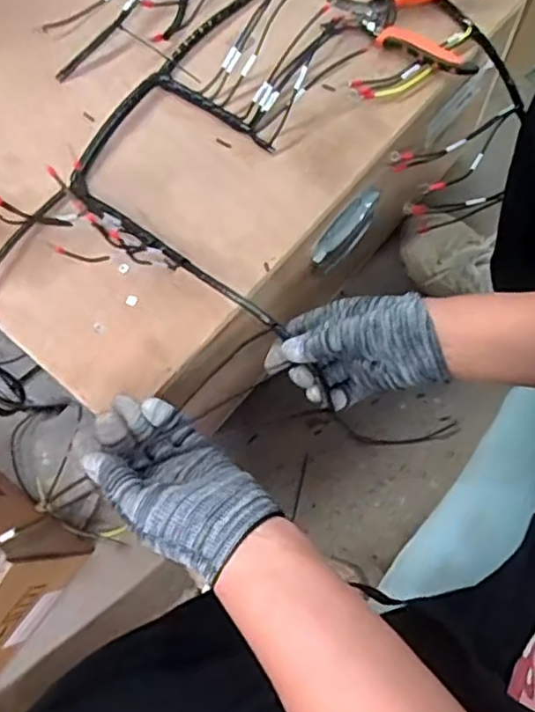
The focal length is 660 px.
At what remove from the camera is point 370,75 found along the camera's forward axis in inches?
24.80

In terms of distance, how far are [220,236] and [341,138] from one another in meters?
0.150

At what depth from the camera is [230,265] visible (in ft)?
1.923

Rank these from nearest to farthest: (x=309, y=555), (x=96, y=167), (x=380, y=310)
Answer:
(x=309, y=555), (x=380, y=310), (x=96, y=167)

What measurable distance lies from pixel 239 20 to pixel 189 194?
194 mm

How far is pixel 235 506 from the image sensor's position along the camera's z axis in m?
0.410

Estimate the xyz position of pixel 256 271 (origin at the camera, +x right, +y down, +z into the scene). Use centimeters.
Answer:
(-1.0, -7.5, 58.6)

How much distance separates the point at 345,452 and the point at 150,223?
15.81 inches

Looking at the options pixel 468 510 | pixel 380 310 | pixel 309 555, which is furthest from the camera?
pixel 468 510

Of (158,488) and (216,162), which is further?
(216,162)

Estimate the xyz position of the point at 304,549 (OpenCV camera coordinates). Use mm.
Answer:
(23, 118, 401)

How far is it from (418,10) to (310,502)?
21.97 inches

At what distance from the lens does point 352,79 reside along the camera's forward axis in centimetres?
63.1

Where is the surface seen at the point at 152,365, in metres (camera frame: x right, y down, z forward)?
(-0.099, 0.008, 0.575)

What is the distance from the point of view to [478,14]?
0.661 meters

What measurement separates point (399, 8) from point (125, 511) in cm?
54.1

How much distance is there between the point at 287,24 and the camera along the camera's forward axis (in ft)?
2.288

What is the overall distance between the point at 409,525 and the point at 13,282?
20.61 inches

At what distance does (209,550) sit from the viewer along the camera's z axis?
0.398m

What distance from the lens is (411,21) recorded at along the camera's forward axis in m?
0.636

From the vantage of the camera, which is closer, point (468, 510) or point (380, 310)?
point (380, 310)

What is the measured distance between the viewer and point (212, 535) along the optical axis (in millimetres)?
400

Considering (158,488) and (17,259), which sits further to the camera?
(17,259)
